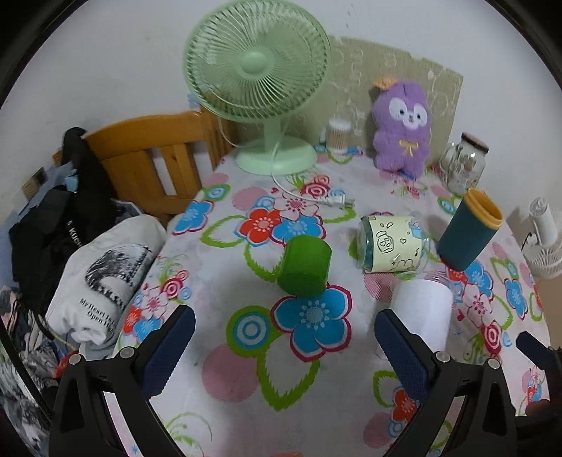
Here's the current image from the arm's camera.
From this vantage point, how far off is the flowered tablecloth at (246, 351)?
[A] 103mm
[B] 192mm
[B]
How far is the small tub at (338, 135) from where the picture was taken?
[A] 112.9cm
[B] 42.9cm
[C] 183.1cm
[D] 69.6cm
[B]
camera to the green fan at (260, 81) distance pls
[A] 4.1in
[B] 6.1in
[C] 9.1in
[C]
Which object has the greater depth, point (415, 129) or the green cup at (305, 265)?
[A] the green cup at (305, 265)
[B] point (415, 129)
[B]
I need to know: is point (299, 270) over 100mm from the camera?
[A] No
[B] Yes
[B]
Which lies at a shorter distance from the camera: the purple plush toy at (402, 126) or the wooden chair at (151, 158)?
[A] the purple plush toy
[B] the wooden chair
[A]
